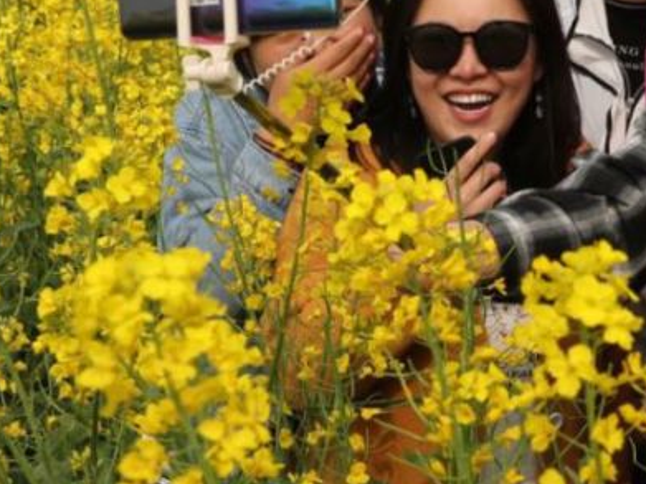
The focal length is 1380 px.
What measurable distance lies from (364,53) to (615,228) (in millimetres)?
527

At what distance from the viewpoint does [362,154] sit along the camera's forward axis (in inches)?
87.7

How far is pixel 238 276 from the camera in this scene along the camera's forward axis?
2.13 m

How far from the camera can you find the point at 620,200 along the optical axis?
198 cm

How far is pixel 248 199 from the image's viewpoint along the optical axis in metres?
2.20

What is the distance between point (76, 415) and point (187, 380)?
1212mm

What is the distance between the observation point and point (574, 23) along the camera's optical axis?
8.93 ft

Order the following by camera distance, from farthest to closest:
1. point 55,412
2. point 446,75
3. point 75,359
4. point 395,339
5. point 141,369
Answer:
point 55,412
point 446,75
point 395,339
point 75,359
point 141,369

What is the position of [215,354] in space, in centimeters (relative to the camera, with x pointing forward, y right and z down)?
(123, -9, 10)

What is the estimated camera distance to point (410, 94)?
7.84ft

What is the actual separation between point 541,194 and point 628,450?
502 mm

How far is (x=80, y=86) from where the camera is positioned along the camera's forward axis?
118 inches

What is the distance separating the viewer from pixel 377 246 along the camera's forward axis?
5.42 feet

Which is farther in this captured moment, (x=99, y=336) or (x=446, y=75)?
(x=446, y=75)

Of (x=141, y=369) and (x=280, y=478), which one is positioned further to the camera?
(x=280, y=478)

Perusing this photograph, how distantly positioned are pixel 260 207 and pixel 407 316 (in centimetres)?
68

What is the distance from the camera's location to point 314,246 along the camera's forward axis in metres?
1.92

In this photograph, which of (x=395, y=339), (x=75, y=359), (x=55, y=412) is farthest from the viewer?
(x=55, y=412)

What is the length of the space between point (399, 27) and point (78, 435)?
0.92m

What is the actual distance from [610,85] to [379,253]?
3.48ft

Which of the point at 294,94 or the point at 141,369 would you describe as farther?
the point at 294,94

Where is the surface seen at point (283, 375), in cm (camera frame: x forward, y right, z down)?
(203, -6, 19)

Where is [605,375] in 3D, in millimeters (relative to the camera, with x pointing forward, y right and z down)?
(1417, 289, 137)
